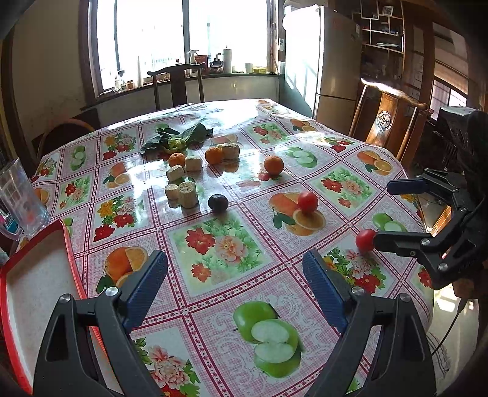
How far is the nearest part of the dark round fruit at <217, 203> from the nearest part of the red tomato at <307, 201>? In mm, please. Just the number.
99

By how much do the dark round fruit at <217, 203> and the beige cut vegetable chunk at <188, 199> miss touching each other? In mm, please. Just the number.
19

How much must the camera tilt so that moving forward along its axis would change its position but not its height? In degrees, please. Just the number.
42

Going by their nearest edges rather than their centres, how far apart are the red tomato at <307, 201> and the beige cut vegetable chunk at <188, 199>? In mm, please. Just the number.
145

